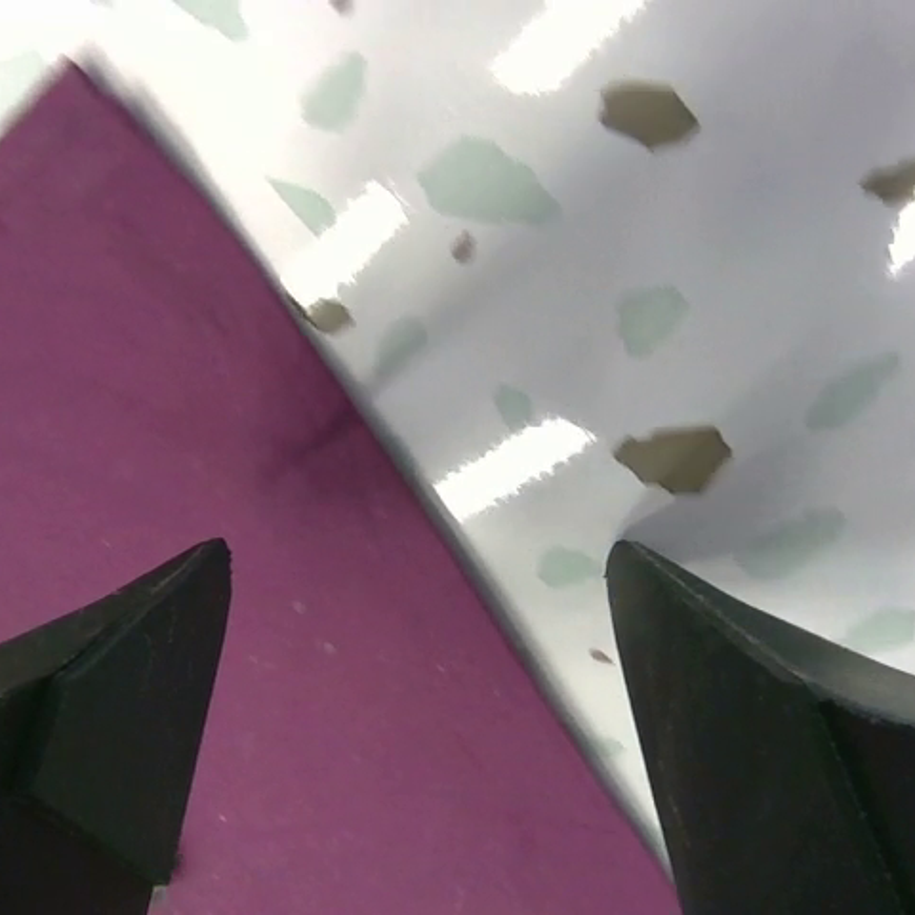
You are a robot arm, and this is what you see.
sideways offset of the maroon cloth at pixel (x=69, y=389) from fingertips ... left 8.0 centimeters
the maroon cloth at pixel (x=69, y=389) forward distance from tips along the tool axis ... 4.1 centimeters
